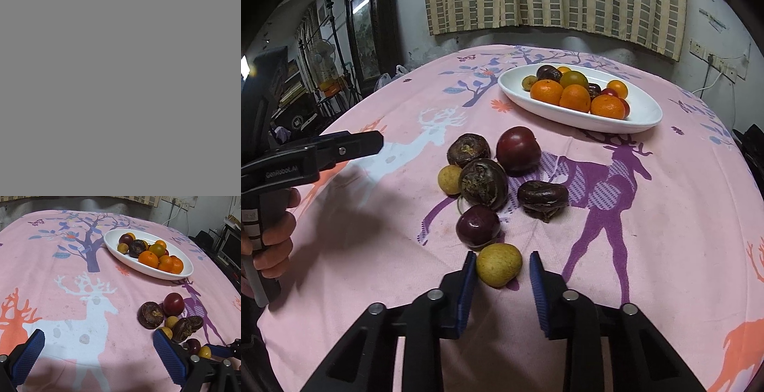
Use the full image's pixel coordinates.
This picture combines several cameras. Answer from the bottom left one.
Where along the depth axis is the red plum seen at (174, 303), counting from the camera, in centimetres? About 20.1 cm.
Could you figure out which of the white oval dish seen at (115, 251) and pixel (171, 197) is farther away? Pixel (171, 197).
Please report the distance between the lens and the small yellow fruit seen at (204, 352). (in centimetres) About 15.9 cm.
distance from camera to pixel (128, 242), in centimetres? About 32.9 cm.
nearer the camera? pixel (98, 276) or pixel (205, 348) Pixel (205, 348).
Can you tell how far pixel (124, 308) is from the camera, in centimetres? About 20.6 cm.
